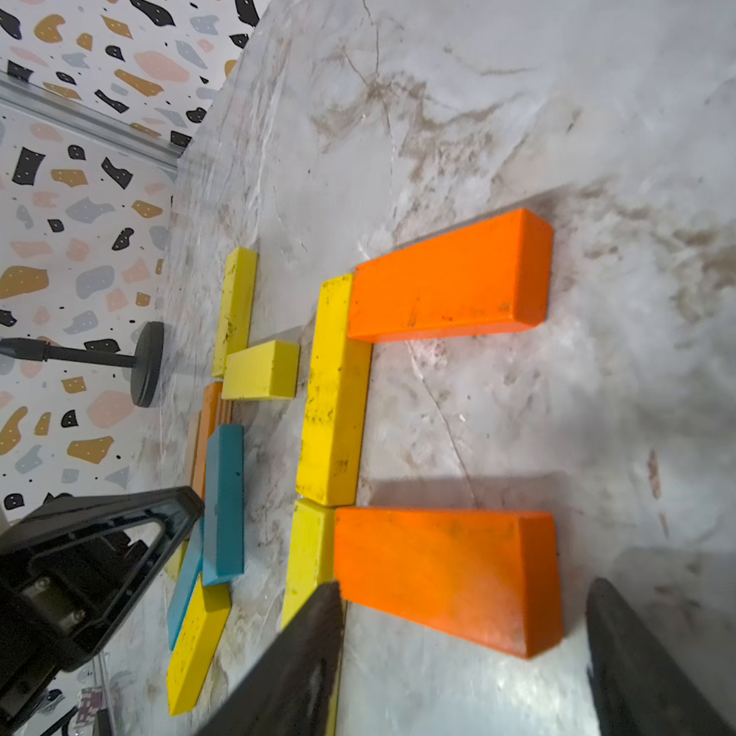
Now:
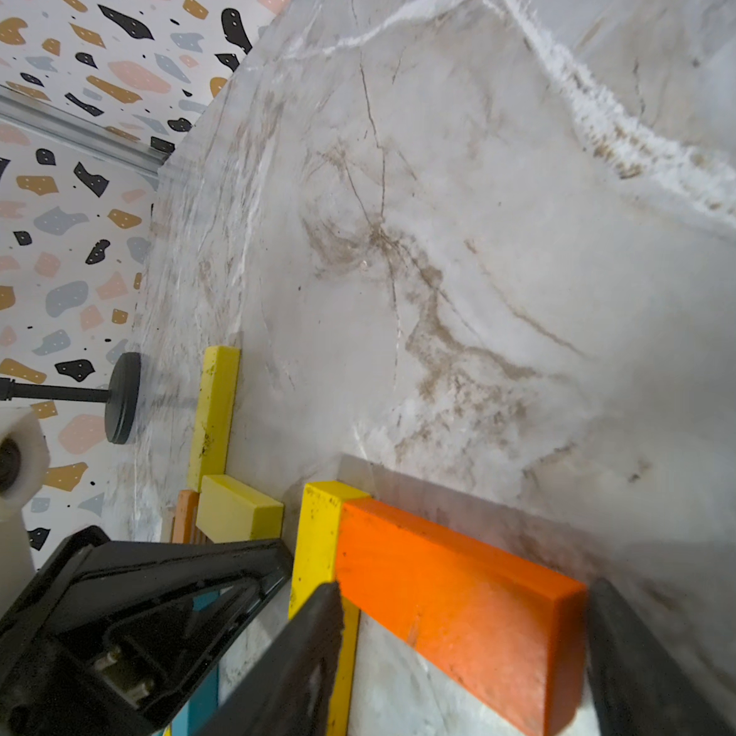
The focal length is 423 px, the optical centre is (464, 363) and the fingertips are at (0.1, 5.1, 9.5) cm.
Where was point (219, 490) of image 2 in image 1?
[242, 359]
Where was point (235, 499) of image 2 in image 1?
[256, 360]
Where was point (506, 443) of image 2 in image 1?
[478, 169]
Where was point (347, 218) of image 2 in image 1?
[348, 92]
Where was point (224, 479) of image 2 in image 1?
[247, 350]
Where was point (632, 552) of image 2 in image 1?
[570, 178]
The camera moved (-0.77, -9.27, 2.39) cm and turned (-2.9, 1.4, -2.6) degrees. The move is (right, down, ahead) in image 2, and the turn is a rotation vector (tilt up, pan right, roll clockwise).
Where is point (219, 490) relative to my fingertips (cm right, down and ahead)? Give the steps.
Match in image 1: (242, 359)
Lens distortion: small
With the camera's turn undone = (242, 359) rotated by (2.9, -1.4, 2.6) degrees = (229, 327)
Parallax in y = 327 − 490 = -163 px
Pixels from centre = 327 − 363 = -36 px
Depth = (focal length × move down − pixels from centre × move ahead) / parallax = (423 × (-9.27) − (-36) × 2.39) / (-163) = (-3921.21 − (-86.04)) / (-163) = -3835.17 / (-163) = 23.5 cm
Right of the camera ≈ -13.7 cm
Down from the camera ≈ 6.6 cm
Offset = (right, down, depth) − fingertips = (-13.7, 6.6, 23.5) − (0.1, 5.1, 9.5) = (-13.8, 1.5, 14.0) cm
Is that point where the fingertips would close? no
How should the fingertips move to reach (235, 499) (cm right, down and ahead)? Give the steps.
Match in image 1: (256, 360)
Lens distortion: small
With the camera's turn undone = (256, 360) rotated by (2.9, -1.4, 2.6) degrees = (243, 329)
Parallax in y = 329 − 499 = -170 px
Pixels from centre = 329 − 363 = -34 px
Depth = (focal length × move down − pixels from centre × move ahead) / parallax = (423 × (-9.27) − (-34) × 2.39) / (-170) = (-3921.21 − (-81.26)) / (-170) = -3839.95 / (-170) = 22.6 cm
Right of the camera ≈ -12.3 cm
Down from the camera ≈ 6.8 cm
Offset = (right, down, depth) − fingertips = (-12.3, 6.8, 22.6) − (0.1, 5.1, 9.5) = (-12.4, 1.7, 13.1) cm
Is that point where the fingertips would close? no
